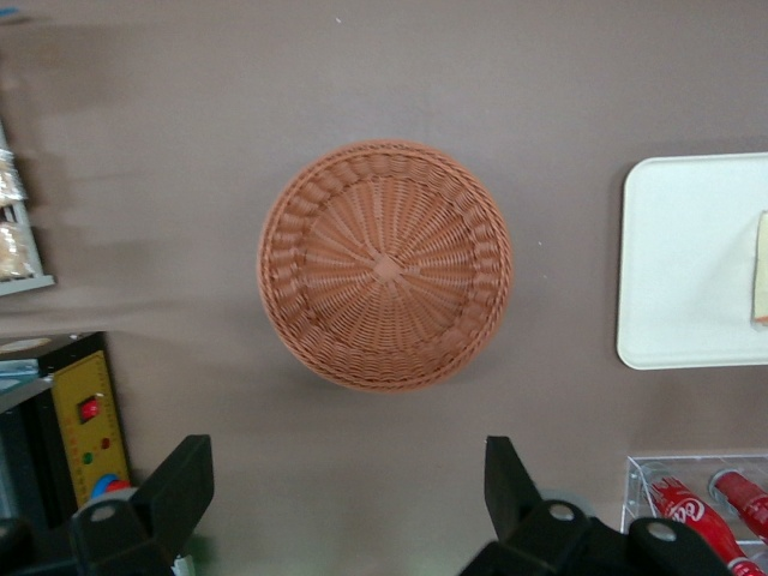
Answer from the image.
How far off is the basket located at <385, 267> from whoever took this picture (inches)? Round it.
Around 23 in.

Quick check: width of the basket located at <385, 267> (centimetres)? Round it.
Around 29 cm.

